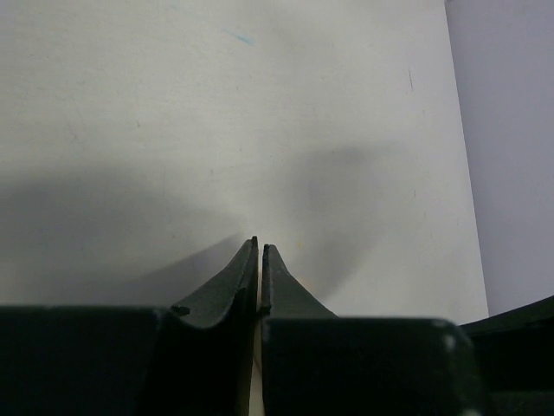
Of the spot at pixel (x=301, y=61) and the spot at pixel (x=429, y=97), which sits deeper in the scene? The spot at pixel (x=429, y=97)
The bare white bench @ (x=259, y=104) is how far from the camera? Around 0.188 metres
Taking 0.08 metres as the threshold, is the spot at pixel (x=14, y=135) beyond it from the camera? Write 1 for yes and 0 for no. 1
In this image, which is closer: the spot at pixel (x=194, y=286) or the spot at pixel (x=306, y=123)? The spot at pixel (x=194, y=286)
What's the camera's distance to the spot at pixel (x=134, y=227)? Around 0.130 metres
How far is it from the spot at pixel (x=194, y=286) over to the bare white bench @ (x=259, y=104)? Around 0.104 metres
